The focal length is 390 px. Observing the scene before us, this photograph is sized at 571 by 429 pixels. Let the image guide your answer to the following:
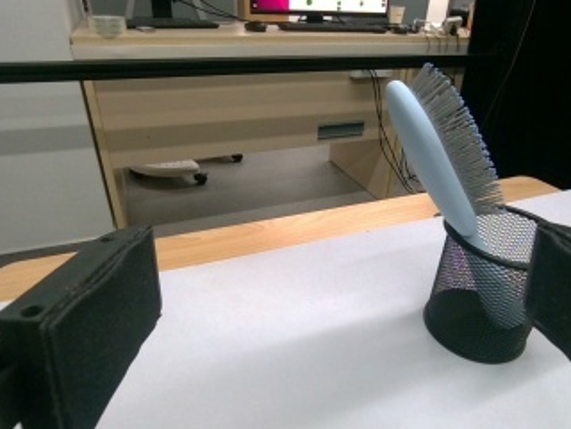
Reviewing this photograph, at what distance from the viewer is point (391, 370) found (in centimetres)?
28.9

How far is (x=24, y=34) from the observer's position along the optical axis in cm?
108.2

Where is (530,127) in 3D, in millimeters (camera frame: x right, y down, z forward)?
(915, -323, 1398)

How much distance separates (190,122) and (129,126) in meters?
0.199

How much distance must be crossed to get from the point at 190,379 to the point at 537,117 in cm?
156.1

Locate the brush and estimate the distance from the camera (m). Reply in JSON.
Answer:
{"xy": [438, 147], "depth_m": 0.216}

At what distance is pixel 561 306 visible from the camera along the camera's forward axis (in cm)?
7.9

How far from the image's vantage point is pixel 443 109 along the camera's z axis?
0.714ft

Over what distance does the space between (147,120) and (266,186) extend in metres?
0.771

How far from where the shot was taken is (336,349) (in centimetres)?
30.6

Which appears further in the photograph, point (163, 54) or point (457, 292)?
point (163, 54)

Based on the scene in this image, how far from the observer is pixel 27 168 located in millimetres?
1232

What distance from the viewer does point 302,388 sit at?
0.275m

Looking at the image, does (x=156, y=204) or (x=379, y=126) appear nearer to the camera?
(x=379, y=126)

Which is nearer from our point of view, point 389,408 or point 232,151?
point 389,408

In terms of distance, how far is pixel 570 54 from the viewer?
1286 mm

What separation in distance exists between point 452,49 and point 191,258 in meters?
1.544

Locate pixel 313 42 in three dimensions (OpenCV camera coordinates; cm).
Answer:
(9.8, -60.1, 134.5)
